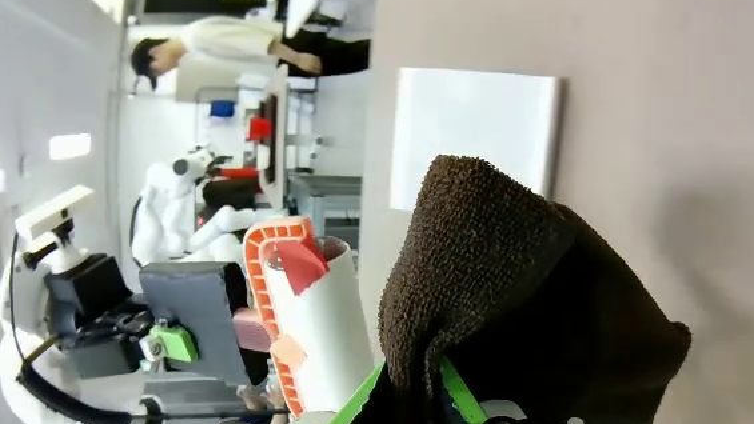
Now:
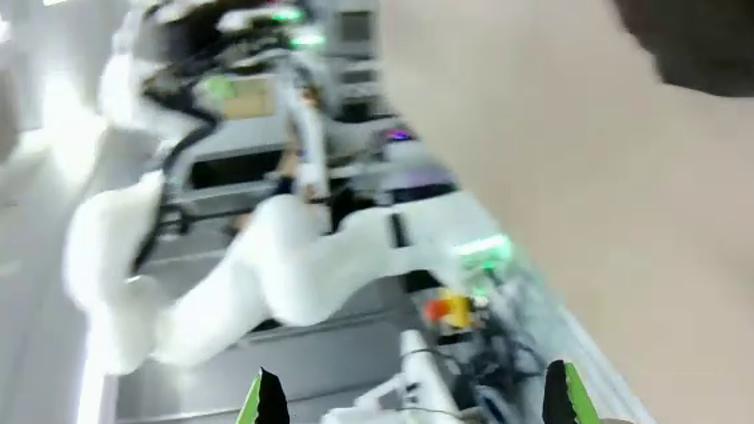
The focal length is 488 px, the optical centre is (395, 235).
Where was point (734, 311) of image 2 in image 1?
out of view
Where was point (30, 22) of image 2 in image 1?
[24, 174]
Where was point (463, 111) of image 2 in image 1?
hidden
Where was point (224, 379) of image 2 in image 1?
out of view
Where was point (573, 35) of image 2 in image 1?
hidden
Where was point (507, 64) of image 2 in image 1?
hidden
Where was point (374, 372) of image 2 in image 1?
out of view
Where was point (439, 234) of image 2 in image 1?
out of view
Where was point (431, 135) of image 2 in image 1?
hidden
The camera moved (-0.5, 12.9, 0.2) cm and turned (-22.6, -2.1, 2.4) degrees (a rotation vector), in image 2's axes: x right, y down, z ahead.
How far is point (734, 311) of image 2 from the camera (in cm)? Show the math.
Same point in image 1: out of view, so can't triangulate
Estimated depth ~ 23.3 cm
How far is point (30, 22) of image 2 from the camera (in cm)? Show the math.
Same point in image 1: (24, 174)
Lens distortion: too large to triangulate
Estimated depth ~ 240.1 cm
